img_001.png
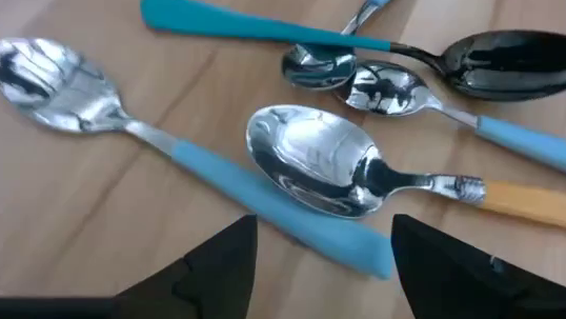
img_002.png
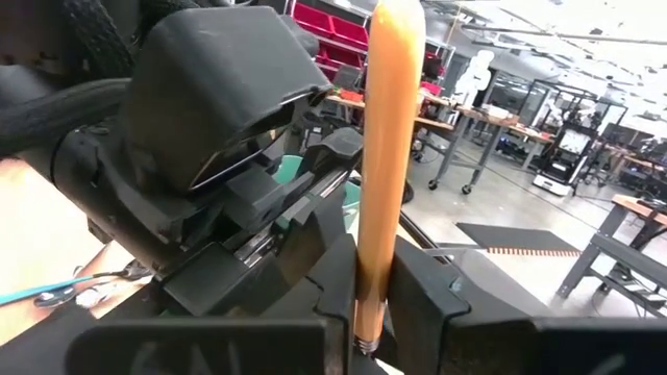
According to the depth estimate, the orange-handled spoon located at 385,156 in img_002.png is 7.1 cm from the camera.
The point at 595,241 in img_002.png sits 233.9 cm from the camera.
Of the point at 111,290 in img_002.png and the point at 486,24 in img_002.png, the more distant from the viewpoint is the point at 486,24 in img_002.png.
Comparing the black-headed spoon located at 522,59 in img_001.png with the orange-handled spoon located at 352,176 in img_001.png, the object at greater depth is the black-headed spoon.
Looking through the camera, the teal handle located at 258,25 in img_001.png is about 15.1 cm away.
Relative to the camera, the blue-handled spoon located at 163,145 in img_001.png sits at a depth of 12.5 cm.
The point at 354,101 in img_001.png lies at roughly 14.4 cm from the camera.
